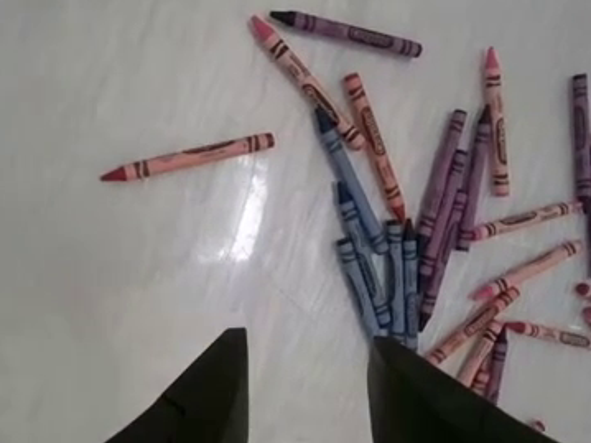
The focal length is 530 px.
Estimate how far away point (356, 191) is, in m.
0.306
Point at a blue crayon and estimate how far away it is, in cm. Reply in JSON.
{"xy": [326, 127], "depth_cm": 29.8}
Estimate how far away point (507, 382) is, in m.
0.359
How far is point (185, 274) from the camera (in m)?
0.284
